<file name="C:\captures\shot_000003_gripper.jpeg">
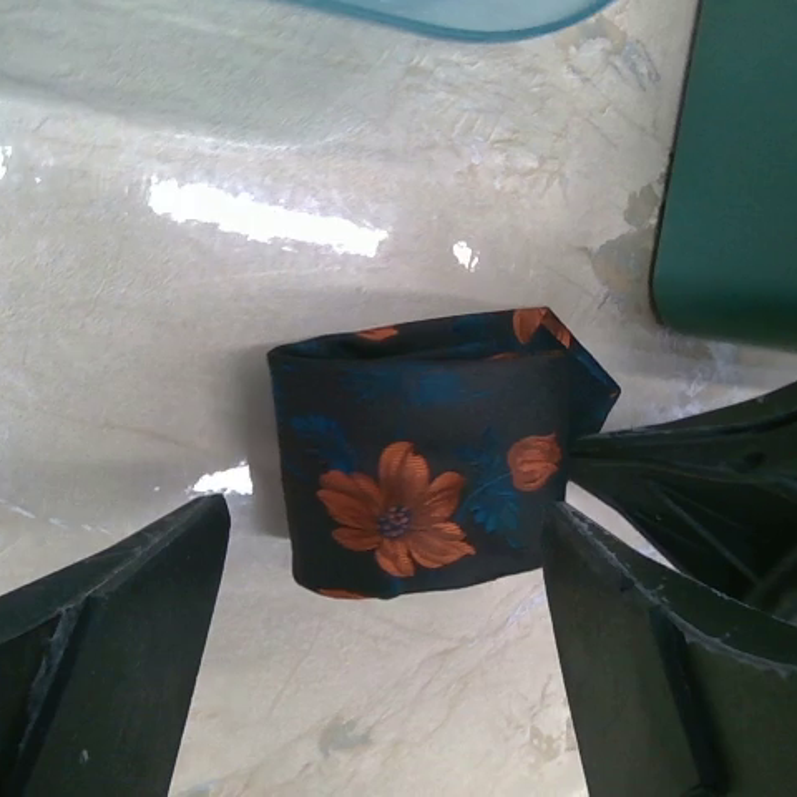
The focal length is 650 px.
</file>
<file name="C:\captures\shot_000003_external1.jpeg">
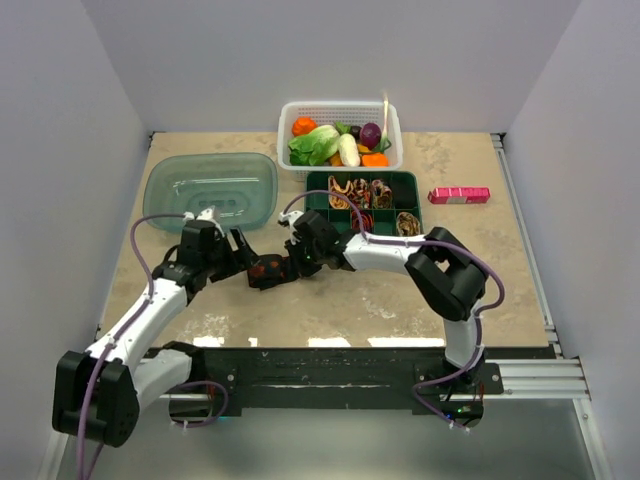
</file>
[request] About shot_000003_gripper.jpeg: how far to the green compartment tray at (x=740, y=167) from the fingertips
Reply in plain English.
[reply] The Euclidean distance from the gripper fingertips to the green compartment tray at (x=740, y=167) is 0.183 metres.
